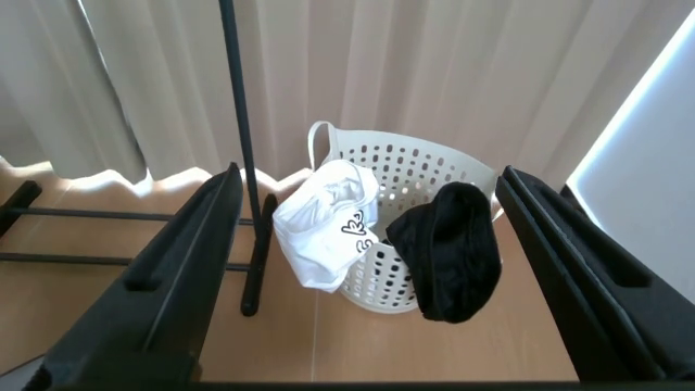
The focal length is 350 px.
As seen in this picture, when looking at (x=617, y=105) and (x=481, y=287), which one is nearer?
(x=481, y=287)

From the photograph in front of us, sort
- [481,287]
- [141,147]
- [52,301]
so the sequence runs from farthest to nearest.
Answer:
[141,147], [52,301], [481,287]

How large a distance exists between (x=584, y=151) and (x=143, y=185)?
142.5cm

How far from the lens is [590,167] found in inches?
44.57

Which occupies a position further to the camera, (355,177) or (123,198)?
(123,198)

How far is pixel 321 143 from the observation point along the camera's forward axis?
2.919ft

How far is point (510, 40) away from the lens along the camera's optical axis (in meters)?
0.871

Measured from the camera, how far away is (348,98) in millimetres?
989

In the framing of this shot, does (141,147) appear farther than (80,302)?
Yes

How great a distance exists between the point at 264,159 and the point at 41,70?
0.611 m

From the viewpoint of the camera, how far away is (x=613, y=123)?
103.3 centimetres

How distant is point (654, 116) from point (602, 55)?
212 millimetres

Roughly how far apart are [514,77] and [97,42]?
1056 mm

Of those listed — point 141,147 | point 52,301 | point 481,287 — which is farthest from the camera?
point 141,147

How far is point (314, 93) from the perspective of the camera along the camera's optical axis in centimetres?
99.1

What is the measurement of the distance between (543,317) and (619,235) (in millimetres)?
338

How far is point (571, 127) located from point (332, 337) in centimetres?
92.3

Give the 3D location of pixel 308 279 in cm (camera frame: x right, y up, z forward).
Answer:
(-7.0, -16.1, 69.0)

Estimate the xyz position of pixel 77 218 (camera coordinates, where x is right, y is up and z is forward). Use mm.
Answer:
(-798, -66, 1049)

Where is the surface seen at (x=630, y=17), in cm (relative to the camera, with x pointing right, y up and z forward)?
(67.8, 42.4, 83.0)

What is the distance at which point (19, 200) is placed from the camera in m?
1.052

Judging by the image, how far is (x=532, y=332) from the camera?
2.989 feet

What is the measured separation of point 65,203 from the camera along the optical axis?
1.088 meters
